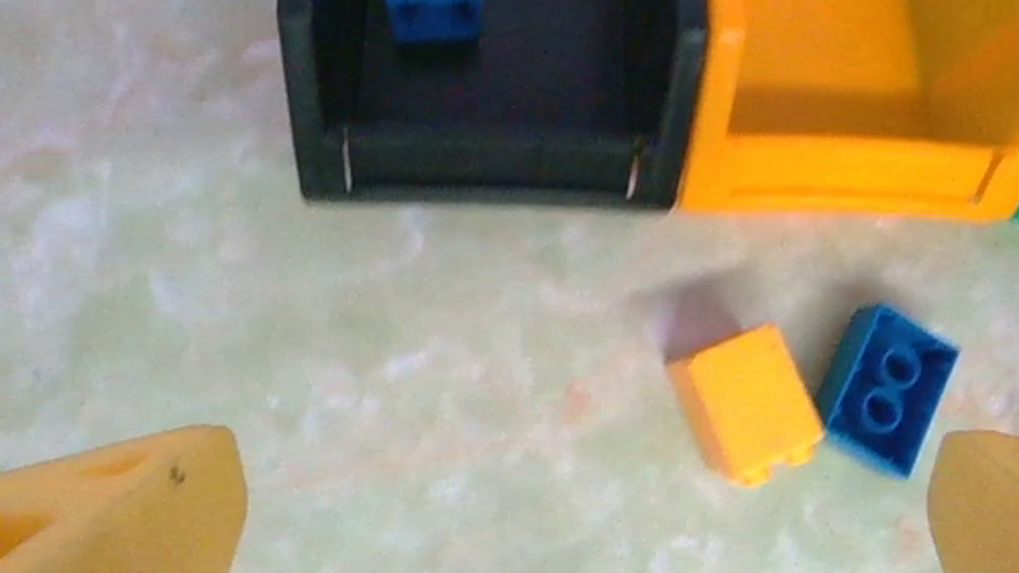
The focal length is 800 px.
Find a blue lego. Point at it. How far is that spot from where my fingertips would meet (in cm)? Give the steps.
Where the fingertips would meet: pixel (585, 419), depth ≈ 9.5 cm
Blue lego: pixel (883, 388), depth ≈ 26.7 cm
Ahead = object depth - fingertip depth = 26.7 - 9.5 = 17.2 cm
Right of the fingertips ≈ 10.2 cm
Down from the fingertips ≈ 4.4 cm
Straight-line distance = √(ahead² + right² + down²) = √(17.2² + 10.2² + 4.4²) = 20.5 cm
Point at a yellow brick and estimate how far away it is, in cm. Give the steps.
Location: (742, 392)
Edge pixels: (721, 344), (773, 466)
Size in pixels = √((773 - 721)² + (466 - 344)²) = 133 px
Physical size ≈ 3.9 cm
Distance from the camera = focal length · physical size / size in pixels = 800 · 3.9 / 133 = 23.5 cm
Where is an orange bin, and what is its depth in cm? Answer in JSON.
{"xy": [899, 37], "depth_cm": 32.5}
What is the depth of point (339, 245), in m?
0.277
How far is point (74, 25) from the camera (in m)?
0.288
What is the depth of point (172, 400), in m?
0.256
